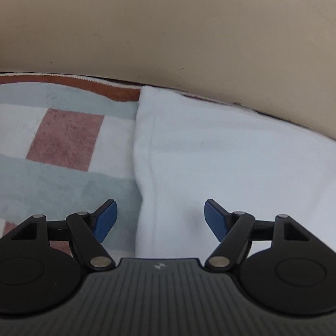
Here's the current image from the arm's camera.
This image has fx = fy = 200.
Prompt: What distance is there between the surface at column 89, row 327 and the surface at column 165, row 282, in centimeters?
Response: Looks like 2.7 centimeters.

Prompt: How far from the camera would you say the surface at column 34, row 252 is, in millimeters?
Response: Around 59 millimeters.

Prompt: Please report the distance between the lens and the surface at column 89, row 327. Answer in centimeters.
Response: Around 3.5 centimeters.

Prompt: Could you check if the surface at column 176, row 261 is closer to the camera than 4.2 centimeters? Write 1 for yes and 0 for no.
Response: 0

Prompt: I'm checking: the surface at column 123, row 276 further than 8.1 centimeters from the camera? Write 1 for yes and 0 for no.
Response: 0

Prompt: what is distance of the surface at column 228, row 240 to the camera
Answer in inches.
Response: The camera is 3.1 inches from the surface at column 228, row 240.

